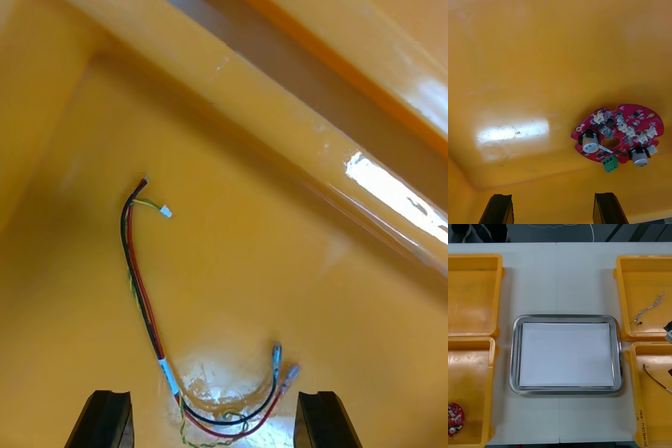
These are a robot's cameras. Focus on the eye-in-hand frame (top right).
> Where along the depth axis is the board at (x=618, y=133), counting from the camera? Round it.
I'd say 19 centimetres.
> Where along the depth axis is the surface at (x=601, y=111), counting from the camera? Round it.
I'd say 17 centimetres.
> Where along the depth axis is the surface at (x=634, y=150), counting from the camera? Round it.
I'd say 20 centimetres.
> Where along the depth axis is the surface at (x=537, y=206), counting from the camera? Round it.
I'd say 21 centimetres.
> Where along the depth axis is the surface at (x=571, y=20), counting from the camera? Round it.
I'd say 14 centimetres.
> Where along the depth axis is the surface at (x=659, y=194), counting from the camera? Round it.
I'd say 19 centimetres.
